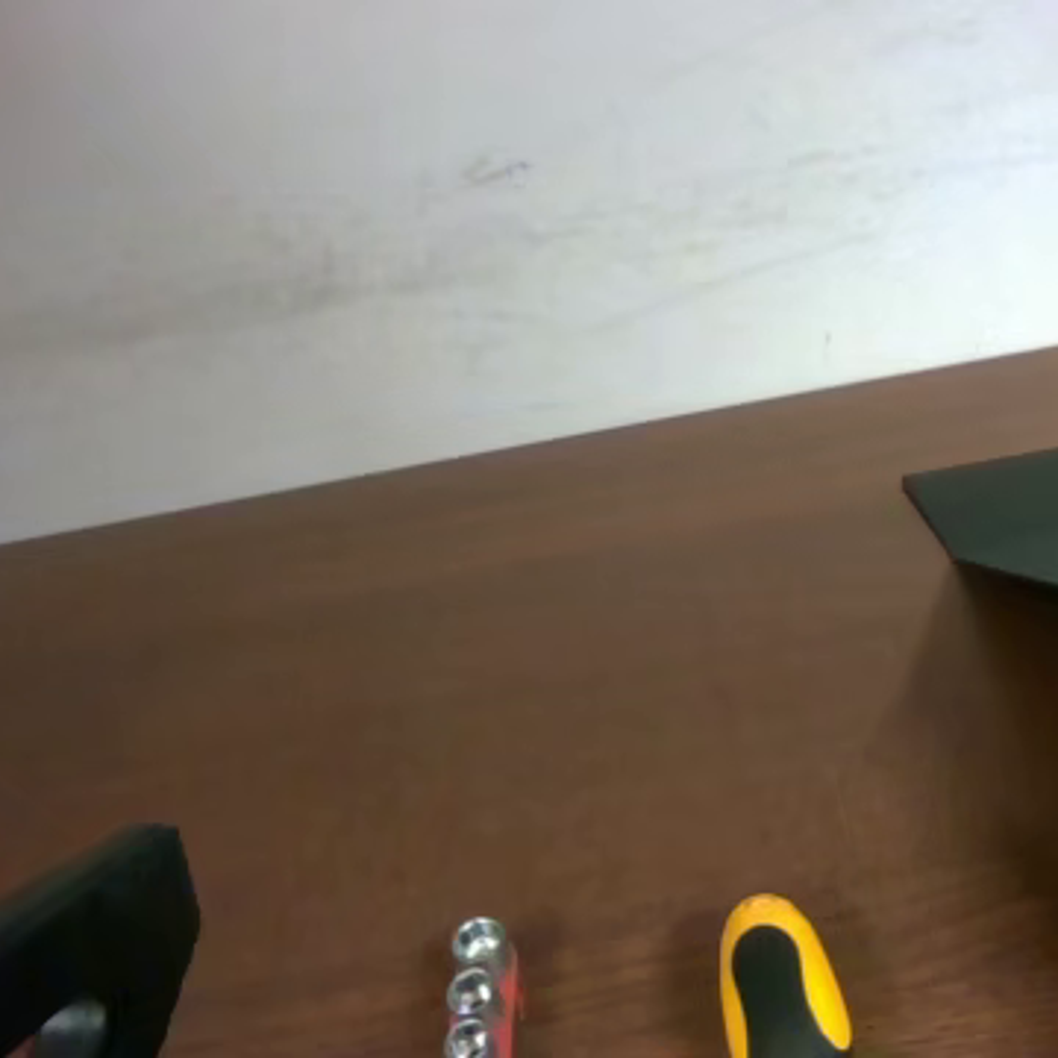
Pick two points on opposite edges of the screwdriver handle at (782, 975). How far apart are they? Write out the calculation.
Actual span ≈ 2.8 cm
Edges: (721, 975), (833, 975)
Span in pixels = 833 - 721 = 112 px
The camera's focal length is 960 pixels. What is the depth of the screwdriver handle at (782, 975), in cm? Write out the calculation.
Depth = focal length × actual span / span in pixels = 960 × 2.8 / 112 = 24.0 cm
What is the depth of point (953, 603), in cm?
40.8
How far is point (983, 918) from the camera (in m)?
0.276
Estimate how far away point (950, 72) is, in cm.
54.6
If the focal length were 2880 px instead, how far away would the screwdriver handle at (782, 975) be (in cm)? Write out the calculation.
Depth = focal length × actual span / span in pixels = 2880 × 2.8 / 112 = 72.0 cm
